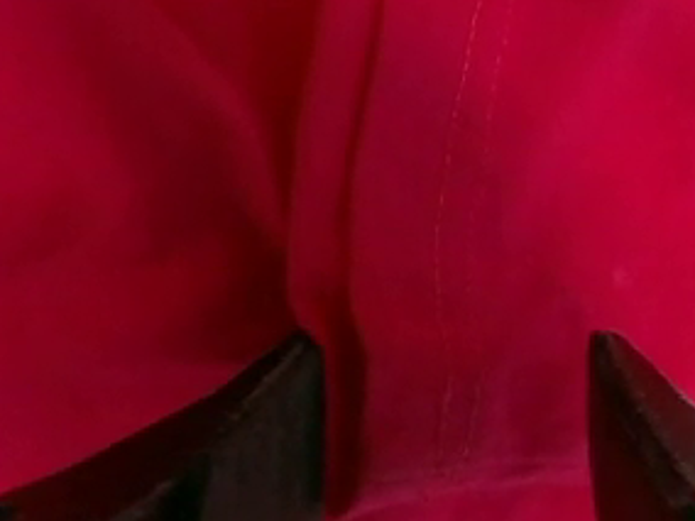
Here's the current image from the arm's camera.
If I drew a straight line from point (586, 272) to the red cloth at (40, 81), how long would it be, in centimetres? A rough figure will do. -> 9 centimetres
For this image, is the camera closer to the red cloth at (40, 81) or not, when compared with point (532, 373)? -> yep
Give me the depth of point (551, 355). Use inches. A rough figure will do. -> 6 inches
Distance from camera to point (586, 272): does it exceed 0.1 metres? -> yep
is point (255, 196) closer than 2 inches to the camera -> nope
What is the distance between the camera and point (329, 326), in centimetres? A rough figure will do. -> 15 centimetres
